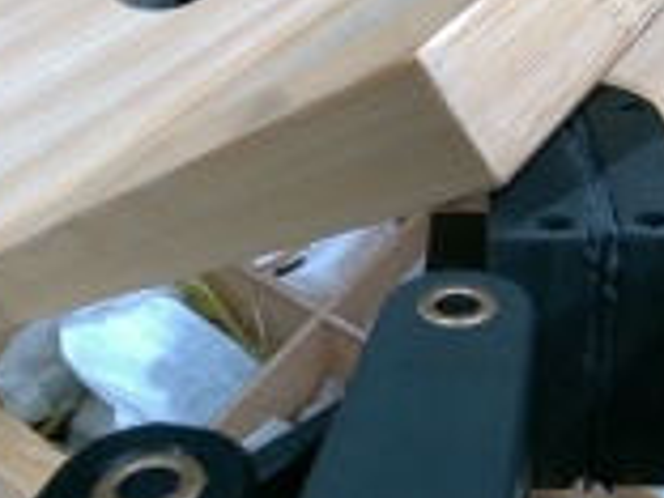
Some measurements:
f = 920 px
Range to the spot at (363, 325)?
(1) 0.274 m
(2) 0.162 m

1

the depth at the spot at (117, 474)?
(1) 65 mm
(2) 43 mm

1

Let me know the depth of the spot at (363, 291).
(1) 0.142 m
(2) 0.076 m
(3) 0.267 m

3

